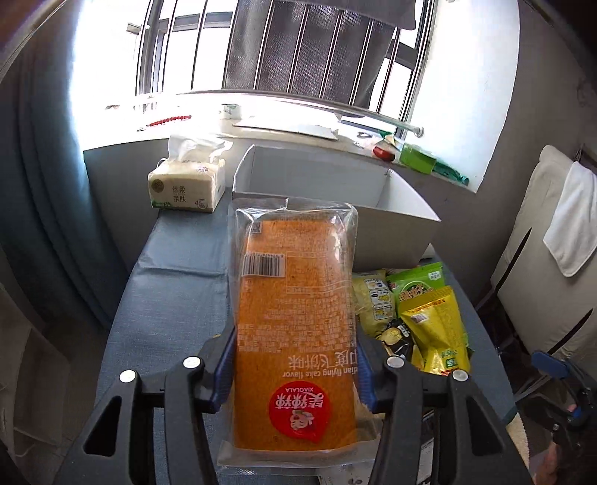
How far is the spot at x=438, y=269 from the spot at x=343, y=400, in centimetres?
Around 24.1 centimeters
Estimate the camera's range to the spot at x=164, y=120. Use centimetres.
Around 51.2 centimeters
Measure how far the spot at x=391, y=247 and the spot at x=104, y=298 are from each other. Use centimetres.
Around 72.1 centimeters
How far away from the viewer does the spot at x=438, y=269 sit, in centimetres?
Around 25.3 centimeters
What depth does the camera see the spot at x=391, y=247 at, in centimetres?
Around 29.7 centimeters
